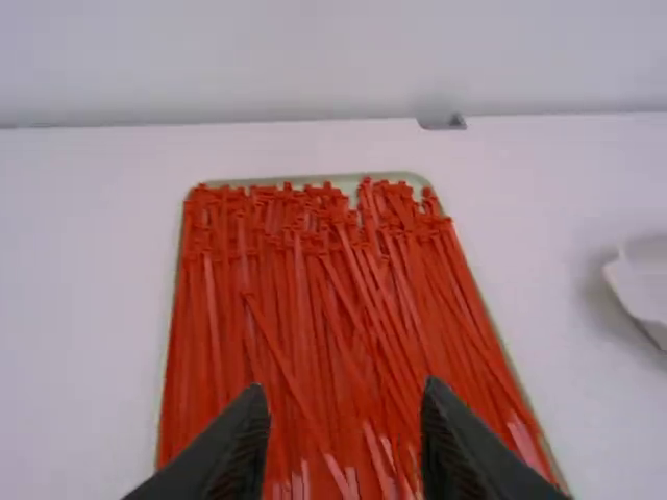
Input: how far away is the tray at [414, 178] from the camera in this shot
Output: In camera coordinates, the tray at [414, 178] has a depth of 45.6 cm.
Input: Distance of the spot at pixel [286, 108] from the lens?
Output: The spot at pixel [286, 108] has a depth from the camera of 53.6 cm.
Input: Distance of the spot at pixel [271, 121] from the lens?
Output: Looking through the camera, the spot at pixel [271, 121] is about 54.6 cm away.
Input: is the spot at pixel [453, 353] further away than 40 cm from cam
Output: no
